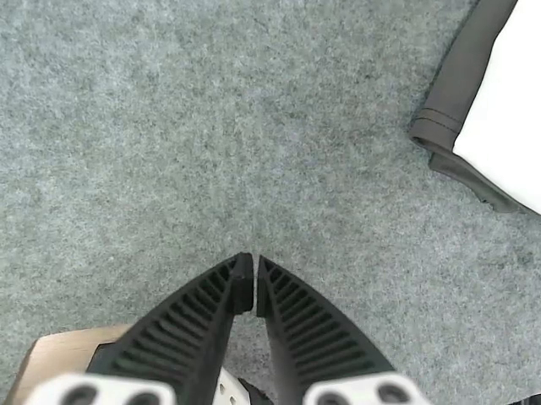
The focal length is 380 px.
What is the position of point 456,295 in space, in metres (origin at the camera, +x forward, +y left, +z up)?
(0.268, -0.125, -0.065)

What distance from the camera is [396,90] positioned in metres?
0.25

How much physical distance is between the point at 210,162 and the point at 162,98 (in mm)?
46

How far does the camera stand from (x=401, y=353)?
0.862 ft

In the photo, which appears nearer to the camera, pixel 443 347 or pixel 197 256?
pixel 197 256

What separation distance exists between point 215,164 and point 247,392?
0.469ft

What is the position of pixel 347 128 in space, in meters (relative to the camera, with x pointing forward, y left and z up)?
(0.246, -0.044, 0.048)

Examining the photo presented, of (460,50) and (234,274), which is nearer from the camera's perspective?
(234,274)

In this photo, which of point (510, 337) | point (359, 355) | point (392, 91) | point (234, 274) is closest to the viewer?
point (359, 355)

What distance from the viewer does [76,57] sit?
0.718 feet

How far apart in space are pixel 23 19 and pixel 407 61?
0.23 meters

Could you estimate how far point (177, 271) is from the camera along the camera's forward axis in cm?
23.4

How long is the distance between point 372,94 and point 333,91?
2.6 centimetres

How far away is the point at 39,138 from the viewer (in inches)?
8.66

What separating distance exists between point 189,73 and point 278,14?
6.5cm

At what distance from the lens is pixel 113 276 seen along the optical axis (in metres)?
0.23

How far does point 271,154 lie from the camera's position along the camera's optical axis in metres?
0.24

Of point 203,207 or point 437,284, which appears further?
point 437,284

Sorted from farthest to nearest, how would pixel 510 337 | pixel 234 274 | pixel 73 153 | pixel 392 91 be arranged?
pixel 510 337 > pixel 392 91 > pixel 73 153 > pixel 234 274

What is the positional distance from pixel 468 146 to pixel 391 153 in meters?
0.05

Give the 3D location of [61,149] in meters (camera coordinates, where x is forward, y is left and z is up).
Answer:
(0.222, 0.126, 0.031)

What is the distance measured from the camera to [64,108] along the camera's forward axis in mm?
220

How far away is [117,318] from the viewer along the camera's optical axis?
0.23 m
